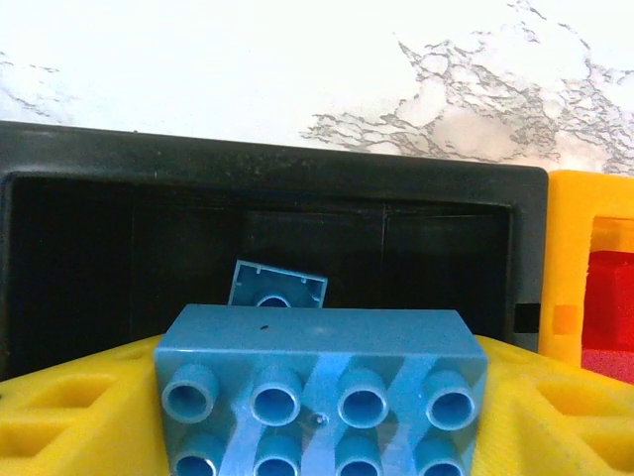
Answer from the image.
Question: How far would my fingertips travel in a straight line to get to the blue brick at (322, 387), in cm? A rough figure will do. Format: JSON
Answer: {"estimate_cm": 2}

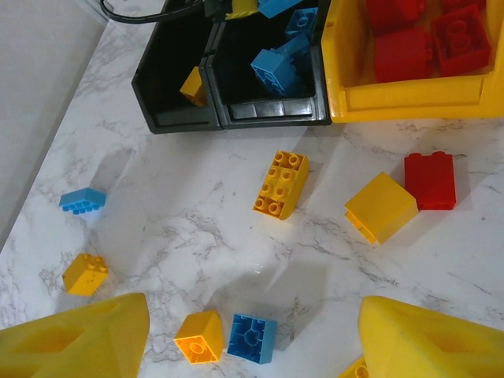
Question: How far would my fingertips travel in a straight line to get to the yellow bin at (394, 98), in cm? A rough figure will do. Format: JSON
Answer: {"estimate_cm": 21}

